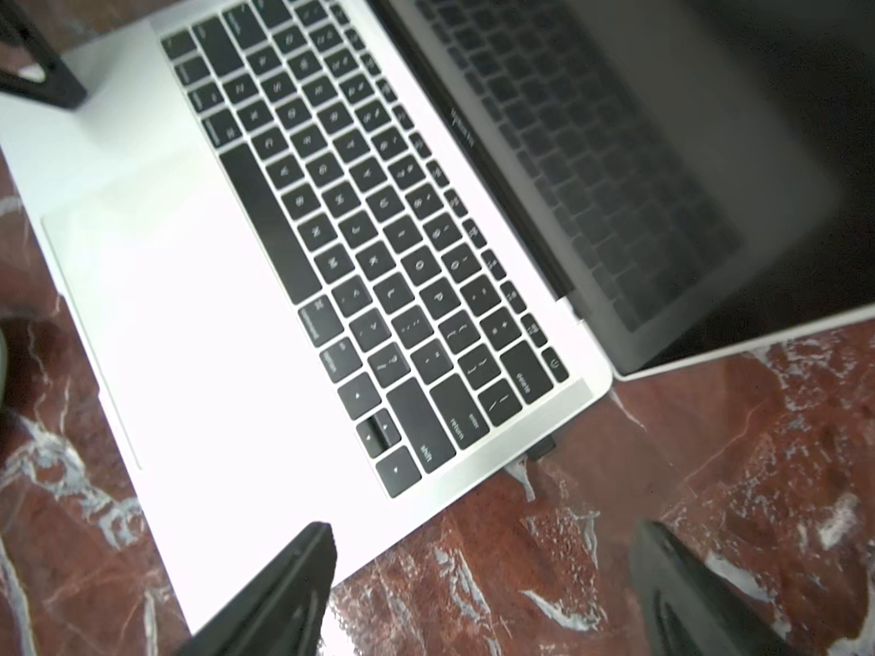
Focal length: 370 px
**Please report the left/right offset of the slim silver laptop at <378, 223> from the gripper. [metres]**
Roughly 0.057 metres left.

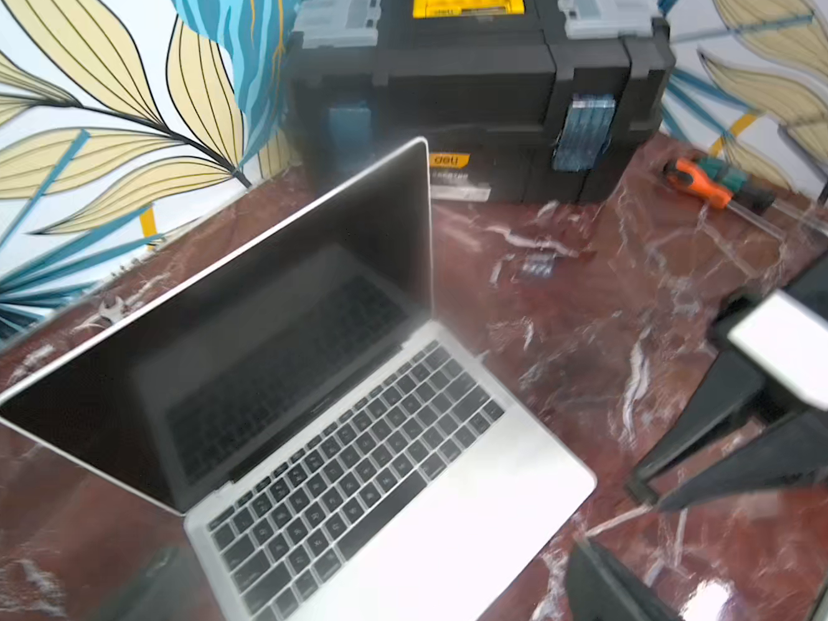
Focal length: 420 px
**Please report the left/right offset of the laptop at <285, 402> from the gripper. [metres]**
Roughly 0.083 metres left.

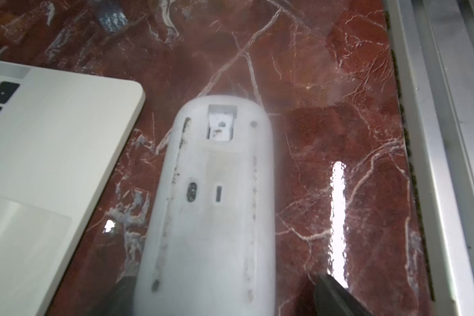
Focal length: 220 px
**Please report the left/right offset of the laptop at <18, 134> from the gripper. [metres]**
Roughly 0.129 metres left.

